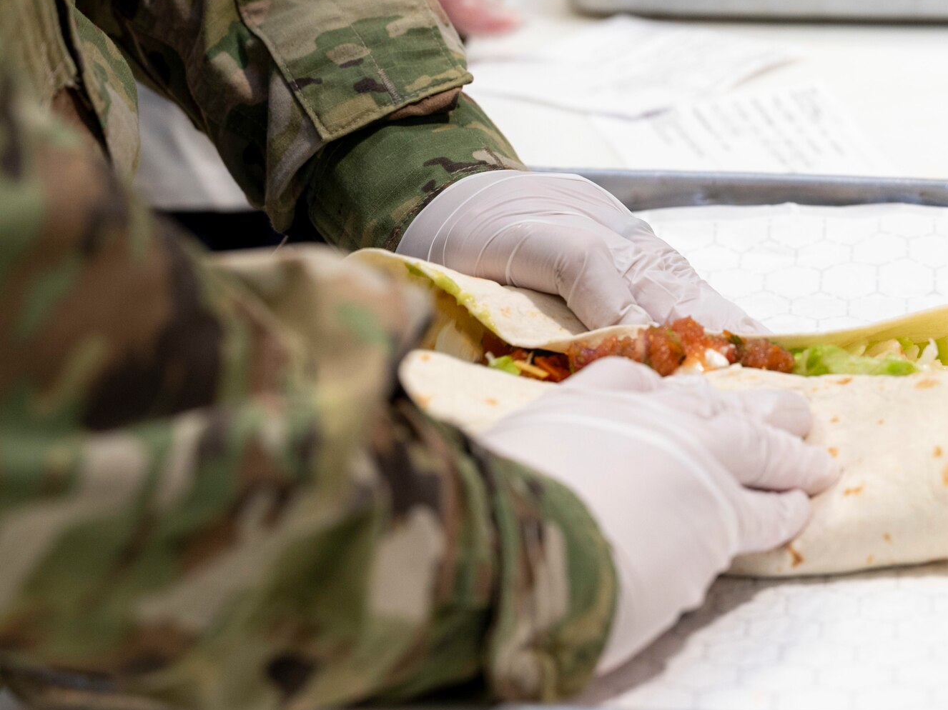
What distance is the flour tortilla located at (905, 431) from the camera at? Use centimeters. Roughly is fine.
80 centimeters

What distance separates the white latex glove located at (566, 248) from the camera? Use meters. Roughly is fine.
0.90 meters

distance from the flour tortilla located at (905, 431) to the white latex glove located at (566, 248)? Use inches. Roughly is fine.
8 inches

